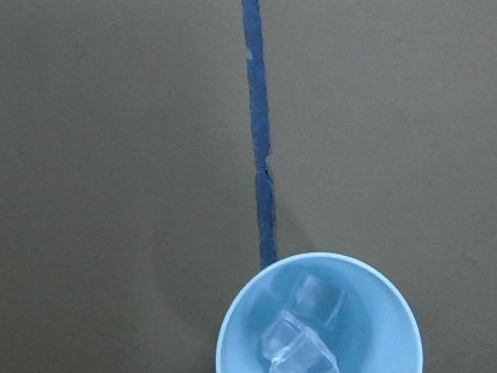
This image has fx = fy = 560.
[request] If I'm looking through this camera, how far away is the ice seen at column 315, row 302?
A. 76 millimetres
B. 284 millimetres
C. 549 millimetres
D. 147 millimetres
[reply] B. 284 millimetres
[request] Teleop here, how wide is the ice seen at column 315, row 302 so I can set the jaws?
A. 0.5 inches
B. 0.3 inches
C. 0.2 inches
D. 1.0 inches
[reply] D. 1.0 inches
